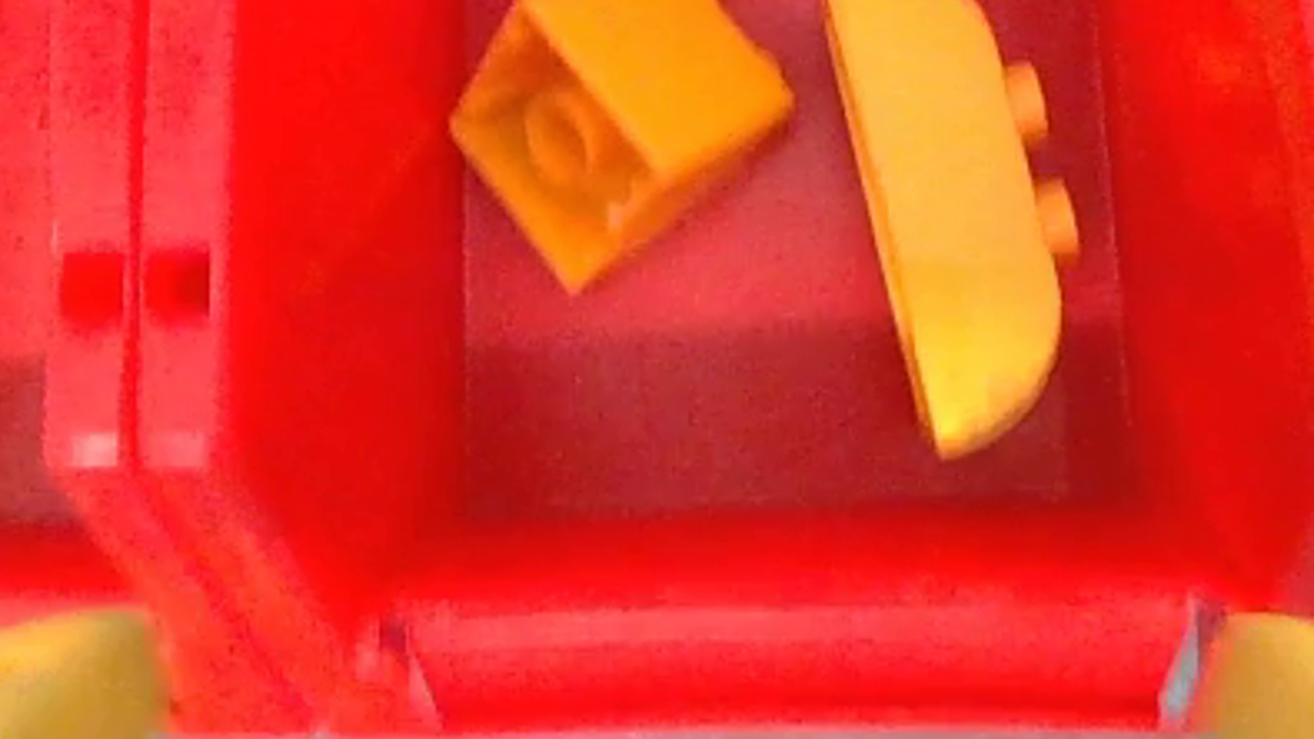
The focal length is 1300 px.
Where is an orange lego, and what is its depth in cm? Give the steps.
Position in the image: (620, 91)
Opposite edges: (493, 187), (723, 11)
Size in the image = sqrt((723 - 493)^2 + (187 - 11)^2) = 290 px
Physical size ≈ 4.2 cm
Distance from the camera = focal length * physical size / size in the image = 1300 * 4.2 / 290 = 18.8 cm
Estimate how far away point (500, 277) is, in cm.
20.1
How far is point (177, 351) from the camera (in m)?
0.124
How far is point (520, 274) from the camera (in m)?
0.200
